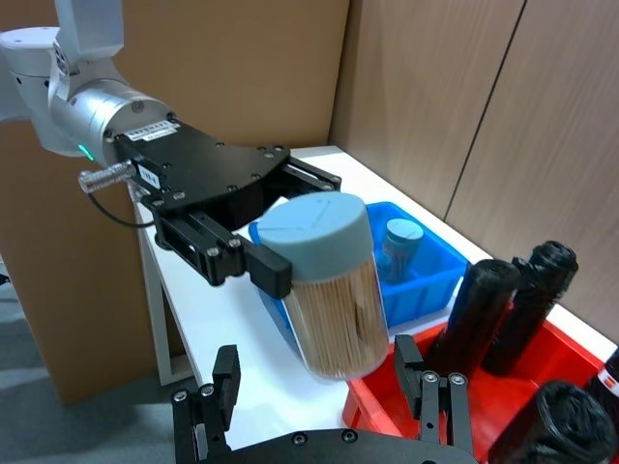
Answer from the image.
Prompt: The spot at pixel (563, 164) nearer to the lens than the spot at pixel (31, 231)?
A. No
B. Yes
Response: B

Prompt: I'm checking: the spot at pixel (254, 182) further than 0.3 m from the camera?
A. Yes
B. No
Response: B

Prompt: Is the camera closer to the spot at pixel (324, 248) than to the spot at pixel (116, 203)?
A. No
B. Yes
Response: B

